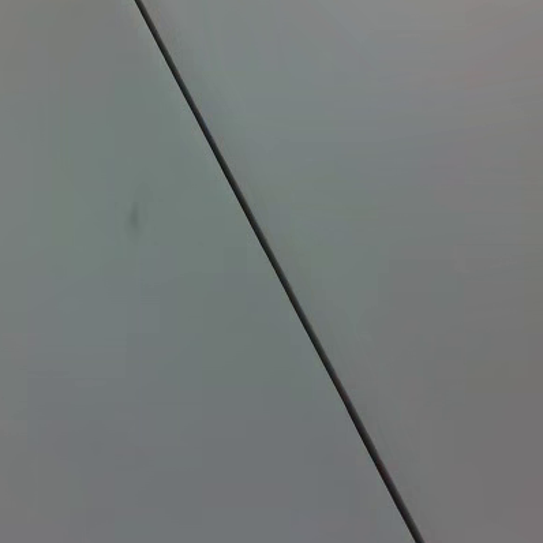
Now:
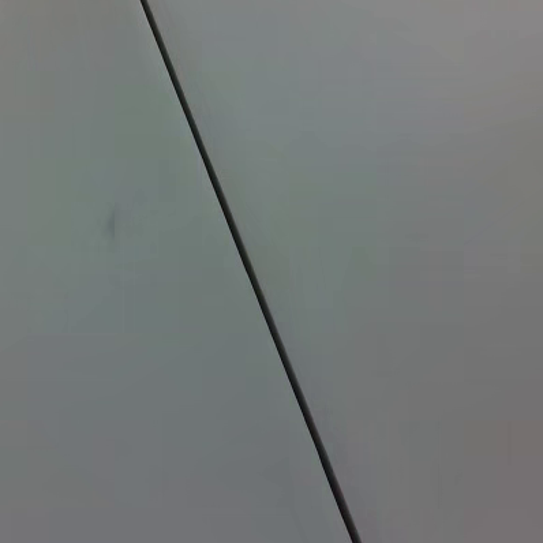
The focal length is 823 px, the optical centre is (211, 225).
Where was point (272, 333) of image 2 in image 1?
[300, 318]
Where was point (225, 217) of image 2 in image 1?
[242, 208]
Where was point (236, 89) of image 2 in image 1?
[239, 79]
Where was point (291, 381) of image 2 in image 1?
[324, 363]
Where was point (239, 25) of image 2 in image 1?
[235, 14]
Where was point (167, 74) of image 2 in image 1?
[168, 70]
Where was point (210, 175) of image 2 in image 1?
[222, 167]
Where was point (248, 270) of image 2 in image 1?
[270, 258]
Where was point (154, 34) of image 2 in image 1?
[151, 32]
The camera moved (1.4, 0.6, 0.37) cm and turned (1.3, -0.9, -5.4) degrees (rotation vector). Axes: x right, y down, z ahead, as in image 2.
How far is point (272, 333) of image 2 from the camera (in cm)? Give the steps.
In image 1: (300, 318)
Lens distortion: small
Corrected for the turn = (300, 318) rotated by (-1.3, 0.9, 5.4) degrees = (303, 346)
Parallax in x = 303 - 272 = 31 px
Pixels from centre = 303 - 211 = 92 px
Depth = (focal length * move right - pixels from centre * move ahead) / parallax = (823 * 1.4 - 92 * 0.37) / 31 = (1152.2 - 34.04) / 31 = 1118.16 / 31 = 36.1 cm
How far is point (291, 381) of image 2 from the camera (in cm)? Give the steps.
In image 1: (324, 363)
Lens distortion: small
Corrected for the turn = (324, 363) rotated by (-1.3, 0.9, 5.4) degrees = (323, 393)
Parallax in x = 323 - 291 = 32 px
Pixels from centre = 323 - 211 = 112 px
Depth = (focal length * move right - pixels from centre * move ahead) / parallax = (823 * 1.4 - 112 * 0.37) / 32 = (1152.2 - 41.44) / 32 = 1110.76 / 32 = 34.7 cm
